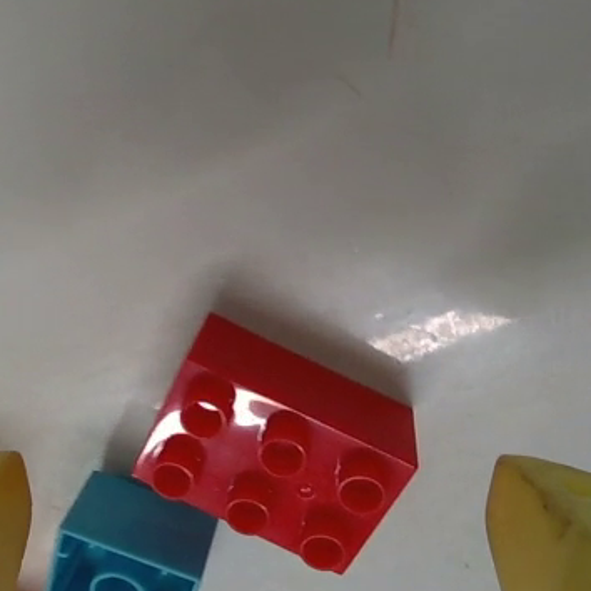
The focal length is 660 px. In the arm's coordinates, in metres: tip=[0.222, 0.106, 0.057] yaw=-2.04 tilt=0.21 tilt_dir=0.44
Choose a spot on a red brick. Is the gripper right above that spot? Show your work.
Red brick: pixel (277, 463)
Going straight down, the gripper lands at: (288, 372)
Error right in the image ≈ -0.001 m
Error up in the image ≈ -0.014 m
Image right, in the arm's axes = (cos(yaw), sin(yaw)) = (cos(-2.04), sin(-2.04)) = (-0.452, -0.892)
Image up, in the arm's axes = (-sin(yaw), cos(yaw)) = (0.892, -0.452)
Move = error right · image right + error up · image up = -0.001 · (-0.452, -0.892) + (-0.014) · (0.892, -0.452) = (-0.012, 0.007) m
Target = tip + move = (0.222, 0.106) + (-0.012, 0.007) = (0.210, 0.113) m
Distance to move = √((-0.012)² + 0.007²) = 0.014 m
Lined up (within 0.02 m)? 0.014 < 0.02, so yes
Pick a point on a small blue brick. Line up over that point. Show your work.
Small blue brick: pixel (121, 588)
Going straight down, the gripper lands at: (288, 372)
Error right in the image ≈ -0.036 m
Error up in the image ≈ -0.055 m
Image right, in the arm's axes = (cos(yaw), sin(yaw)) = (cos(-2.04), sin(-2.04)) = (-0.452, -0.892)
Image up, in the arm's axes = (-sin(yaw), cos(yaw)) = (0.892, -0.452)
Move = error right · image right + error up · image up = -0.036 · (-0.452, -0.892) + (-0.055) · (0.892, -0.452) = (-0.033, 0.057) m
Target = tip + move = (0.222, 0.106) + (-0.033, 0.057) = (0.189, 0.163) m
Distance to move = √((-0.033)² + 0.057²) = 0.066 m
Already lined up (within 0.02 m)? 0.066 ≥ 0.02, so no
